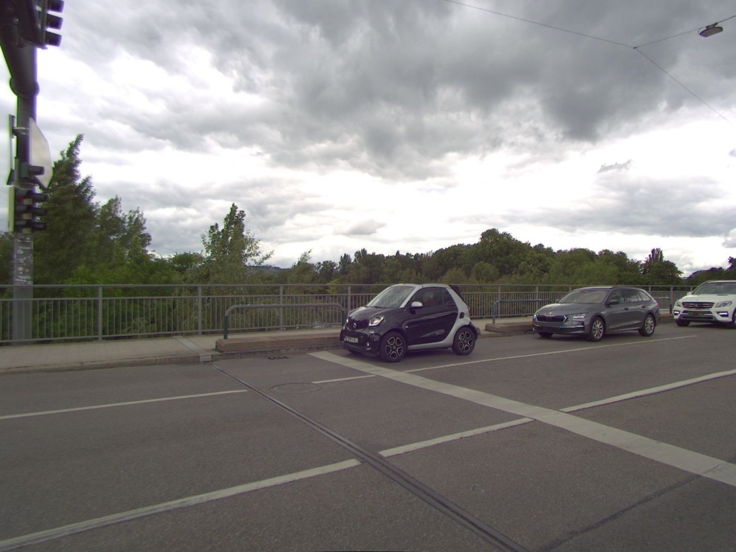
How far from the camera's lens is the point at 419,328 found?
9.20 metres

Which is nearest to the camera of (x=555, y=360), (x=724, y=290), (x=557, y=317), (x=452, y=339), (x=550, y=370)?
(x=550, y=370)

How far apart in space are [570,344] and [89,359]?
10.2 m

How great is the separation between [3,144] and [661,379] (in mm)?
12637

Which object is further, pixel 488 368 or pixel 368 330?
pixel 368 330

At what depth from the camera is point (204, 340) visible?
34.9 ft

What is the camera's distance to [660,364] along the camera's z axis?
8328mm

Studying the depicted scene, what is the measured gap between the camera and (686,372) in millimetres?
7281

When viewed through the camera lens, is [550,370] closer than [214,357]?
Yes

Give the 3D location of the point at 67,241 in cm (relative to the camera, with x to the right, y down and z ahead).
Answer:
(-1301, -143, 1955)

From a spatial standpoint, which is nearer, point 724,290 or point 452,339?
point 452,339

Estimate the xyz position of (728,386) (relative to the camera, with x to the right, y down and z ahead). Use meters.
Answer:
(5.09, 1.50, 6.41)

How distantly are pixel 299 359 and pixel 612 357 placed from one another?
6.21m

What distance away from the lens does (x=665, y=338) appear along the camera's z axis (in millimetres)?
12028

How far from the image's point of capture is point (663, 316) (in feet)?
62.7

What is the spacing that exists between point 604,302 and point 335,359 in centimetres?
834

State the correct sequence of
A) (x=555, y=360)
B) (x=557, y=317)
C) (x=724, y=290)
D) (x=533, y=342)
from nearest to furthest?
(x=555, y=360) < (x=533, y=342) < (x=557, y=317) < (x=724, y=290)

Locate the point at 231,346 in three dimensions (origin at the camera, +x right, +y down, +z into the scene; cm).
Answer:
(-286, 142, 945)

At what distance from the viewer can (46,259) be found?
19.0 m

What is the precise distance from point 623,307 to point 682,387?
7.48m

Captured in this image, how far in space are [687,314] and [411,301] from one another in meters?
13.6

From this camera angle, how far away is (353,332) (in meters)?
9.27

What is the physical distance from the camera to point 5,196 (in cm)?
873
